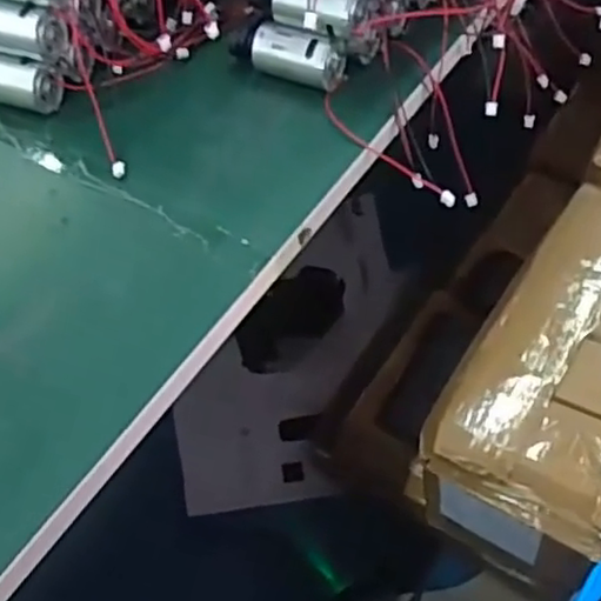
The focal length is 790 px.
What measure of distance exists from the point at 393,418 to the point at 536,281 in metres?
0.269

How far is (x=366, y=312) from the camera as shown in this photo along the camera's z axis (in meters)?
1.376

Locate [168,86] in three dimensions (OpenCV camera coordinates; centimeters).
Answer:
(-9.2, -14.9, 55.5)

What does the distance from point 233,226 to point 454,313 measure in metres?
0.539

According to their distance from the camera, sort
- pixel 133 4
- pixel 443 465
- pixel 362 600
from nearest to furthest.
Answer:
pixel 133 4 → pixel 443 465 → pixel 362 600

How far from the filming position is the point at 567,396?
69.6cm

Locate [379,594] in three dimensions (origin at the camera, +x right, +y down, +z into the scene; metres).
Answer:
(0.108, 0.404, 1.070)

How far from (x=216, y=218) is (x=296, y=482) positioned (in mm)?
785

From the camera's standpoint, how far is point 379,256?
4.659 ft

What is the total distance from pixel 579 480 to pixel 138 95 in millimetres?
459

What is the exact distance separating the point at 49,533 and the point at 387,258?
1075 millimetres

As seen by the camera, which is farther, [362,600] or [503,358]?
[362,600]

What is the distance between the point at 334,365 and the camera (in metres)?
1.352

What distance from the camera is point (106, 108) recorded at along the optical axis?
0.549 metres

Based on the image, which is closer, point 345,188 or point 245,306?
point 245,306

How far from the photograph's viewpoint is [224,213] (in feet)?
1.668

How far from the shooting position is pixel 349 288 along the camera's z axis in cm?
138.7

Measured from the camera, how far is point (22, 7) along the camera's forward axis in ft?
1.743

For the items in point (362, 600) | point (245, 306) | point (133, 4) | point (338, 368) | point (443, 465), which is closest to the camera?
point (245, 306)

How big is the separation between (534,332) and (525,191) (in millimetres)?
415

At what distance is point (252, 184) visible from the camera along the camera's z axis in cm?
52.0

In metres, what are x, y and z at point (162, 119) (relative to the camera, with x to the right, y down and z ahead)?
(-0.094, -0.123, 0.541)

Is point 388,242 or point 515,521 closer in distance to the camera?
point 515,521
